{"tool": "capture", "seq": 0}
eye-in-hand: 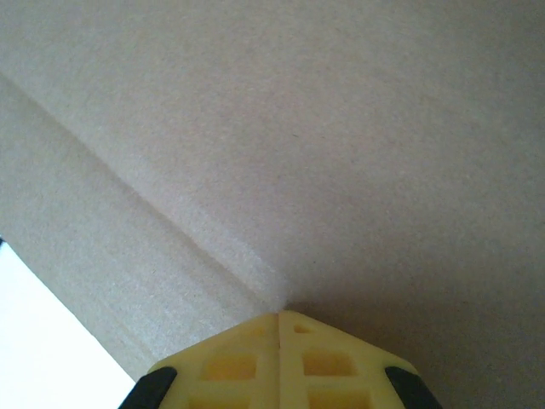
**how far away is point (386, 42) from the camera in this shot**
Roughly 9.1 centimeters from the viewpoint.

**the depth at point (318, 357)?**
7.0 centimeters, roughly.

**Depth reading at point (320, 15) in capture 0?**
Point (320, 15) in capture 0 sits about 9.7 centimeters away.

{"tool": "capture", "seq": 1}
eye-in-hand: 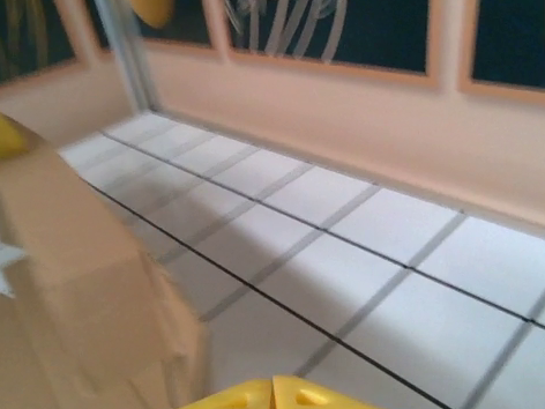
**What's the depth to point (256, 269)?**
Approximately 42.4 centimeters.

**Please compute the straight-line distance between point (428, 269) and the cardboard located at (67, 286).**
roughly 29.9 centimeters

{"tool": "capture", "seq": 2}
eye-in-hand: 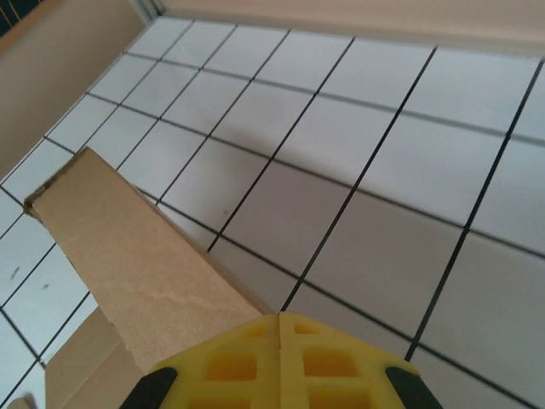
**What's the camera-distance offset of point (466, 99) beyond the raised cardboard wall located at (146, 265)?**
It's 17.4 centimeters deeper.

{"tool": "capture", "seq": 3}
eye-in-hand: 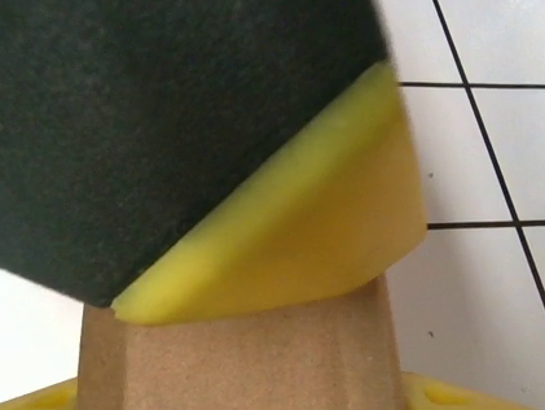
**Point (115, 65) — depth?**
3.8 centimeters from the camera.

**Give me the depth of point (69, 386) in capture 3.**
I'd estimate 8.3 centimeters.

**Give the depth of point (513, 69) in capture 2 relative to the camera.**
It's 32.6 centimeters away.

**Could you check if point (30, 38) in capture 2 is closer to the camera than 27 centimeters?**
No.

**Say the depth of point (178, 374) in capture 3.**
Approximately 7.1 centimeters.

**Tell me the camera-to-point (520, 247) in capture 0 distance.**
Depth: 8.1 centimeters.

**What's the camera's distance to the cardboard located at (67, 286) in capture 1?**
Approximately 18.6 centimeters.

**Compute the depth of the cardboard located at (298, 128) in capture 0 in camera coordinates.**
9.8 centimeters.

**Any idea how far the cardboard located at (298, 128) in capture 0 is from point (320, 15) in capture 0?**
Roughly 3.3 centimeters in a straight line.

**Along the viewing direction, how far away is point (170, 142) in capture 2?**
43.7 centimeters or so.

